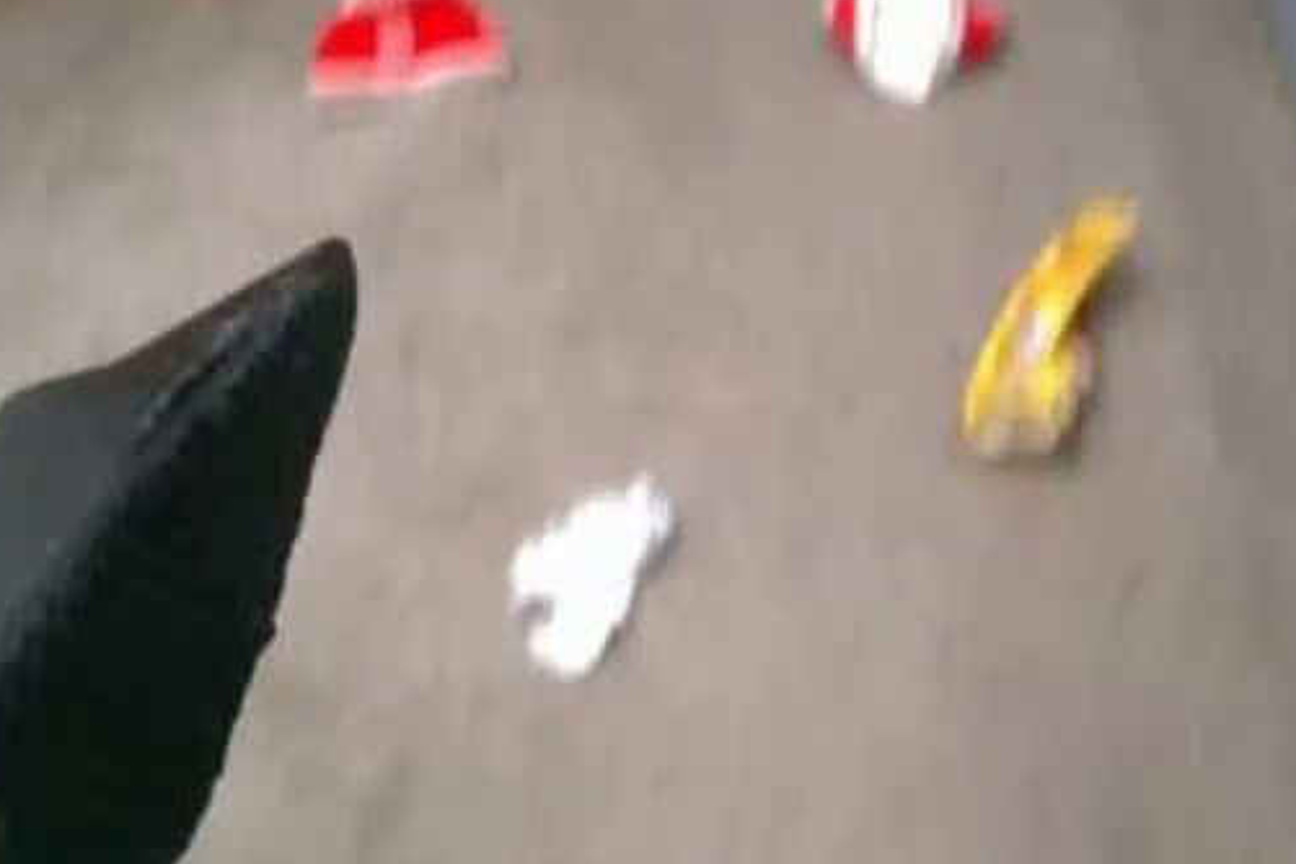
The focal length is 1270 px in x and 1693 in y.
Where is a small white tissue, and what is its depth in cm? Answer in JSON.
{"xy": [572, 575], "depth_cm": 65.0}
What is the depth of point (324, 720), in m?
0.594
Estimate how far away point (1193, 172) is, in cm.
92.6
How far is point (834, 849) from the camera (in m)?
0.547
